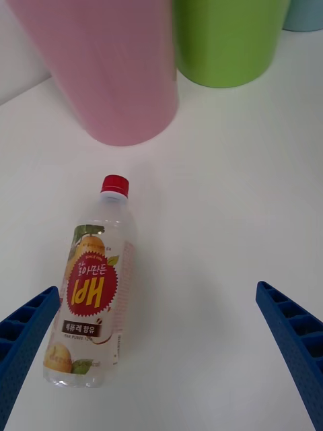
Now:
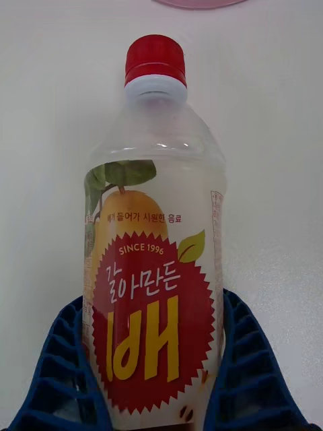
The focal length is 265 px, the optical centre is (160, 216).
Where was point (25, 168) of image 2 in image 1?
[31, 226]
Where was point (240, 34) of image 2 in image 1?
[142, 156]
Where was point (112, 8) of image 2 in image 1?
[80, 144]
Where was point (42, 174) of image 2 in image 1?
[39, 229]
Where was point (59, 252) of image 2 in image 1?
[46, 269]
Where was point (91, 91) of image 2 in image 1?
[67, 186]
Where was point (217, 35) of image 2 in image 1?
[131, 157]
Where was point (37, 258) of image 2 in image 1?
[34, 273]
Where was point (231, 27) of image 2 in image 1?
[138, 153]
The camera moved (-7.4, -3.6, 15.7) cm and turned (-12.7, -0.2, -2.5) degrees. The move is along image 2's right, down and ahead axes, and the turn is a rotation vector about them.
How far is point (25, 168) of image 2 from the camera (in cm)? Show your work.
In image 1: (31, 226)
Lens distortion: small
With the camera's turn undone = (31, 226) rotated by (12.7, 0.2, 2.5) degrees = (31, 161)
Parallax in y = 161 - 168 = -7 px, too small to triangulate
Estimated depth: about 18.3 cm
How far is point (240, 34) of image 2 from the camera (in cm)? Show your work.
In image 1: (142, 156)
Lens distortion: small
With the camera's turn undone = (142, 156) rotated by (12.7, 0.2, 2.5) degrees = (146, 89)
Parallax in x = 146 - 240 = -94 px
Pixels from centre = 146 - 160 = -14 px
Depth = (focal length * move right - pixels from centre * move ahead) / parallax = (265 * (-7.4) - (-14) * 15.7) / (-94) = (-1961 - (-219.8)) / (-94) = -1741.2 / (-94) = 18.5 cm
